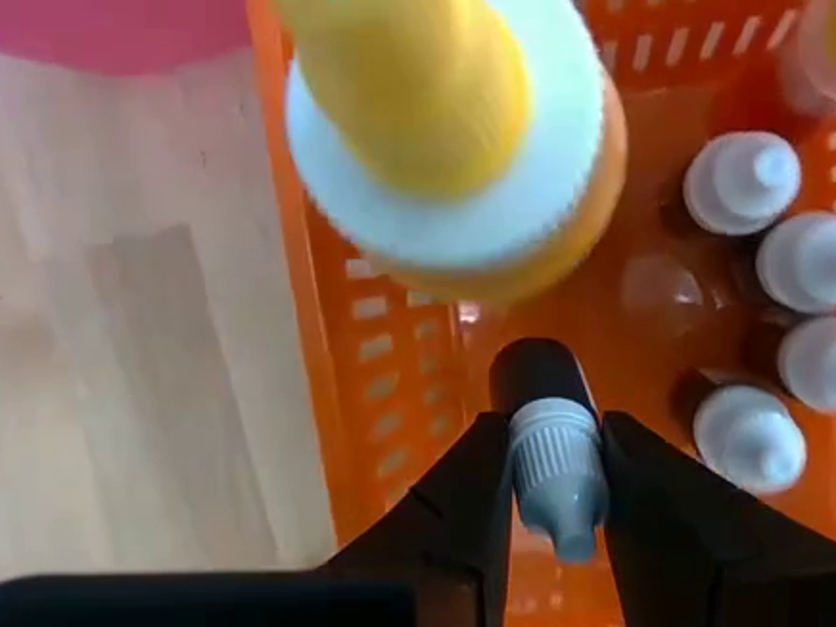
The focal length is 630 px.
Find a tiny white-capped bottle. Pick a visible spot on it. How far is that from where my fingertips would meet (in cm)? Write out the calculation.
Where the fingertips would meet: pixel (569, 445), depth ≈ 10.9 cm
Tiny white-capped bottle: pixel (744, 173), depth ≈ 10.0 cm
Forward = object depth − fingertip depth = 10.0 − 10.9 = -0.9 cm
Right of the fingertips ≈ 2.8 cm
Down from the fingertips ≈ -4.5 cm
Straight-line distance = √(forward² + right² + down²) = √((-0.9)² + 2.8² + (-4.5)²) = 5.4 cm
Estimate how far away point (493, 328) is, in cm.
14.8
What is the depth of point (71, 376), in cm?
16.0
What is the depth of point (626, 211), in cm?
14.3
